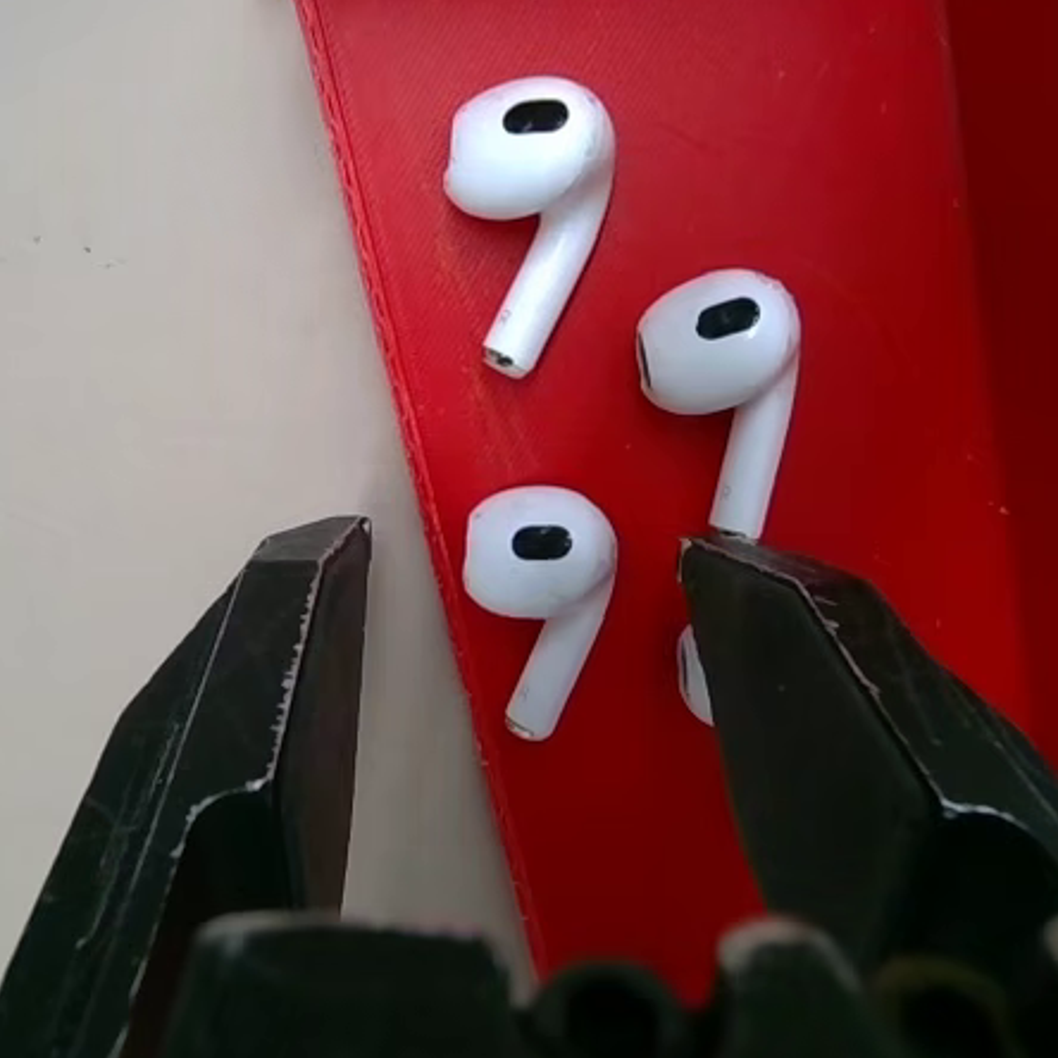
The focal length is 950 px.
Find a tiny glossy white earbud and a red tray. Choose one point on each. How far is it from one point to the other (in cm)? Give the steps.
Tiny glossy white earbud: at (718, 346), depth ≈ 10.1 cm
Red tray: at (918, 127), depth ≈ 11.1 cm
Gap across the image ≈ 3.8 cm
Depth gap = 11.1 − 10.1 = 1.0 cm
Distance = √(gap across the image² + depth gap²) = √(3.8² + 1.0²) = 3.9 cm
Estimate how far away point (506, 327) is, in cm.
10.5
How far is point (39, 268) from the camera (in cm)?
11.3
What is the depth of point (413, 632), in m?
0.117
